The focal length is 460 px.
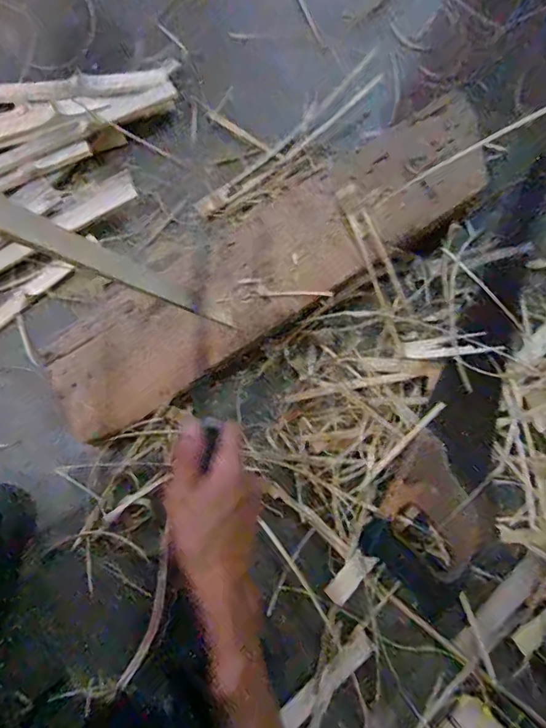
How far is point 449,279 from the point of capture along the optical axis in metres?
0.502

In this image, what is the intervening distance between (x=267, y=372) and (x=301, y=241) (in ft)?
0.484

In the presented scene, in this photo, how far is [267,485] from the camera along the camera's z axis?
0.487 meters

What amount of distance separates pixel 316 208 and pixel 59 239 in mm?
290

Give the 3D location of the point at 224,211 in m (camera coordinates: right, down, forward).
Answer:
(-0.057, -0.178, 0.534)

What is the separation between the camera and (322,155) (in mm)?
535

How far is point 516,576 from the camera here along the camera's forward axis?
459mm

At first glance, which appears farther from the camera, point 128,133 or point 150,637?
point 128,133

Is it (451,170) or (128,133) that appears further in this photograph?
(128,133)

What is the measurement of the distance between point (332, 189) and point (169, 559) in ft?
1.403

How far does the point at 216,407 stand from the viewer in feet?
1.644

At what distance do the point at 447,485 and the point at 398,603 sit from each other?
0.425 feet

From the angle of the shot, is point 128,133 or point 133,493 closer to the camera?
point 133,493

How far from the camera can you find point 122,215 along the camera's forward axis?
1.750 ft

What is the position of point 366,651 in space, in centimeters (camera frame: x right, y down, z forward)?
(9.3, 28.7, 45.6)

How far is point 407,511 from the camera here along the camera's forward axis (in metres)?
0.465

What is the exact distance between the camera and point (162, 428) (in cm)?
48.9

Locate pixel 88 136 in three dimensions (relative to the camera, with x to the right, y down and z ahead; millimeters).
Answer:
(-213, -264, 528)

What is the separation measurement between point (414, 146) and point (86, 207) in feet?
1.225

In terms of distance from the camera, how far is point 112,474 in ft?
1.606

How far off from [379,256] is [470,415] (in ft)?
0.629
